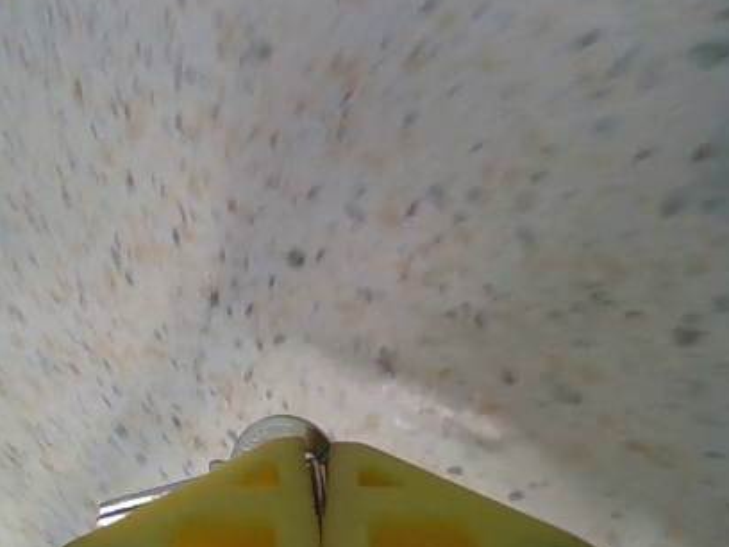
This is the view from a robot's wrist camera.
- Tell me how far into the scene pixel (115, 77) sits, measured from the camera. Roughly is fine.
- 14 centimeters
- Which sits further from the lens, pixel (61, 378) or pixel (318, 158)?
- pixel (61, 378)
- How far away from the viewer does pixel (108, 272) sit? Roughly is fine.
- 15 centimeters
- How far off is pixel (490, 81) from whoever took this picture? Roughly is fine.
- 10 centimeters
- please estimate depth for pixel (560, 420)
Roughly is fine.
- 10 centimeters
